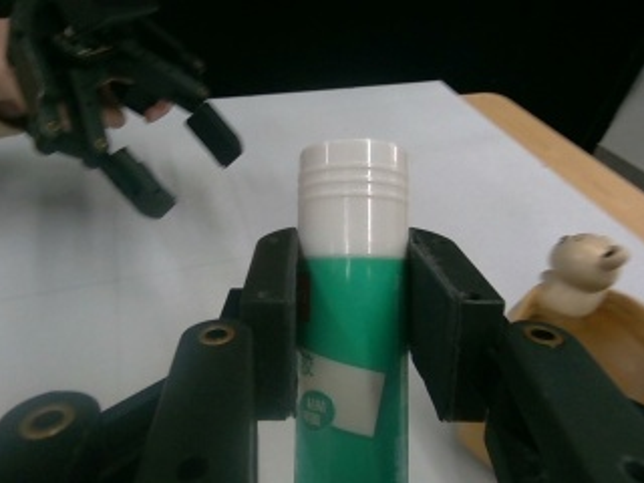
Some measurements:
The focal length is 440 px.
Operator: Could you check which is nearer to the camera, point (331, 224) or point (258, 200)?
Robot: point (331, 224)
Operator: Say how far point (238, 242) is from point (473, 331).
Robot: ~0.257 m
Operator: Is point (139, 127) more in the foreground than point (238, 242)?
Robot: no
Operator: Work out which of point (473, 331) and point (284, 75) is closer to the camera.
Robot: point (473, 331)
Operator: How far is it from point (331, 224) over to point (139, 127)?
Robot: ~0.387 m
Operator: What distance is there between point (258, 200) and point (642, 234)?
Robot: ~0.339 m
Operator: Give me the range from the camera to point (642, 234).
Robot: ~0.391 m
